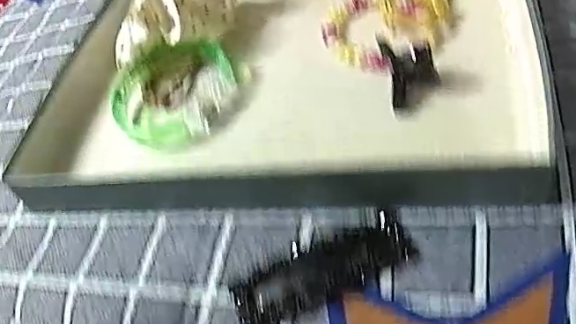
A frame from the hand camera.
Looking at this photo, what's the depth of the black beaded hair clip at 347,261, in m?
0.229 meters
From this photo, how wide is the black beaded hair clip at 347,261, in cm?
2.6 centimeters
